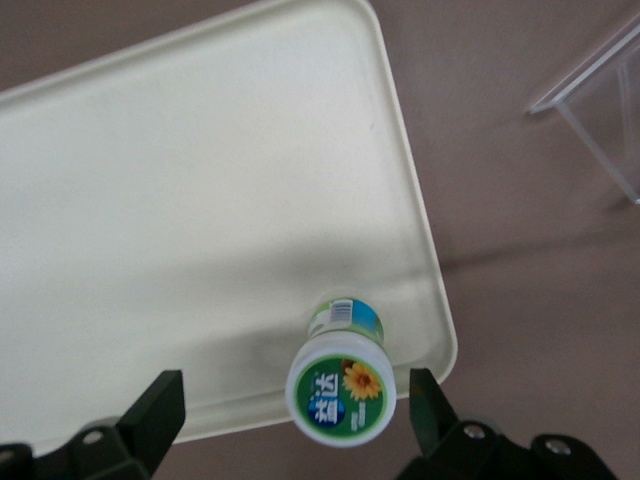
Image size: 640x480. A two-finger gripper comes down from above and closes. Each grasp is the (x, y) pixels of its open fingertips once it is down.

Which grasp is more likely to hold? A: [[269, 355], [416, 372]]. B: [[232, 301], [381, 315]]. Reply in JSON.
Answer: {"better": "A", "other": "slips"}

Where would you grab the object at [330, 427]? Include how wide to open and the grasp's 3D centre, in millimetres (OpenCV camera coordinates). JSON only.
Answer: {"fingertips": [[274, 361], [410, 375]], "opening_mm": 77, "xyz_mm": [10, 72, 216]}

